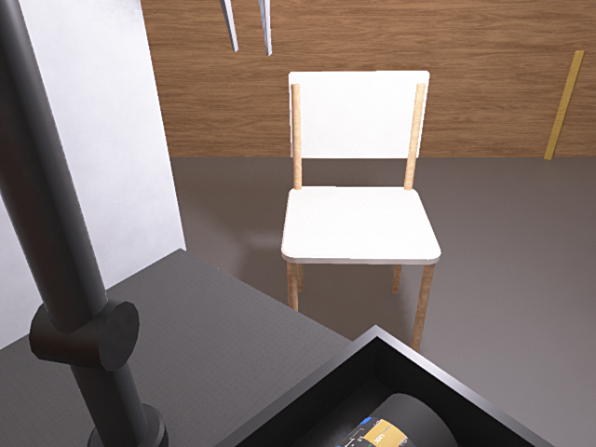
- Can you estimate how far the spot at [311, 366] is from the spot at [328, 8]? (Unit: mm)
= 2349
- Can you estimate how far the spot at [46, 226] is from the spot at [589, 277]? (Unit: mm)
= 2048
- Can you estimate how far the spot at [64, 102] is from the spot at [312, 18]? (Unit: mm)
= 2198
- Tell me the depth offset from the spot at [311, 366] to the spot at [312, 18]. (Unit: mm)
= 1911
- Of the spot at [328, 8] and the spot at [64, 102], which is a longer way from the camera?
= spot at [328, 8]
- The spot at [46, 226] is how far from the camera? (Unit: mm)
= 306
